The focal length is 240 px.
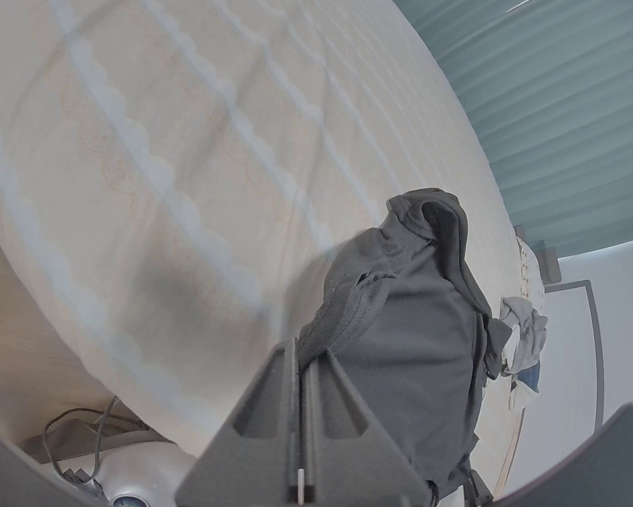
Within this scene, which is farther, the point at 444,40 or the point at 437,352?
the point at 444,40

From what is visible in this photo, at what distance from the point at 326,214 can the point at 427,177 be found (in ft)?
0.840

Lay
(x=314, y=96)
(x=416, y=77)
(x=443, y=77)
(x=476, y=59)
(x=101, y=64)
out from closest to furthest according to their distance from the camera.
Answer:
(x=101, y=64) → (x=314, y=96) → (x=416, y=77) → (x=443, y=77) → (x=476, y=59)

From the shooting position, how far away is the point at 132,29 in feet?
0.307

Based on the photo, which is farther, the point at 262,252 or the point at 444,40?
the point at 444,40

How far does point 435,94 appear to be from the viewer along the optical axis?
57.5cm

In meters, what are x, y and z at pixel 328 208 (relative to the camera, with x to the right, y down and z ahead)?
(0.011, -0.038, 0.199)

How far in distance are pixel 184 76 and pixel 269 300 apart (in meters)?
0.166

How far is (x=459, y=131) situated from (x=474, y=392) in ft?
2.412

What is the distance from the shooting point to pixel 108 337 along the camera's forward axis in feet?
0.300

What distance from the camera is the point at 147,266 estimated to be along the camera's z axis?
107mm

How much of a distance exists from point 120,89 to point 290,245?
0.506 feet

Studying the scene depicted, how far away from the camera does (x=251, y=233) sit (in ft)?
0.488

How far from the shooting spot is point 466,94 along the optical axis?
3.659ft

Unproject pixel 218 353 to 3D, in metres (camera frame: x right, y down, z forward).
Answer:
(-0.055, 0.058, 0.126)

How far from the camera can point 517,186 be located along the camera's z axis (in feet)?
4.207

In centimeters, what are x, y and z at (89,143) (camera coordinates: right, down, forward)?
(-12.3, -5.6, 8.6)

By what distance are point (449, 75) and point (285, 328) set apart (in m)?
1.670

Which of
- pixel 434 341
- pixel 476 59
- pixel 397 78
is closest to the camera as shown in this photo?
pixel 434 341

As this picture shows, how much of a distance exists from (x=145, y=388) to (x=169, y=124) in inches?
6.07

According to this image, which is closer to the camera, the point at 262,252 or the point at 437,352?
the point at 262,252

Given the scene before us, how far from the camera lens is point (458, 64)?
1020 mm

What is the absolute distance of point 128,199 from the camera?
10.1 cm
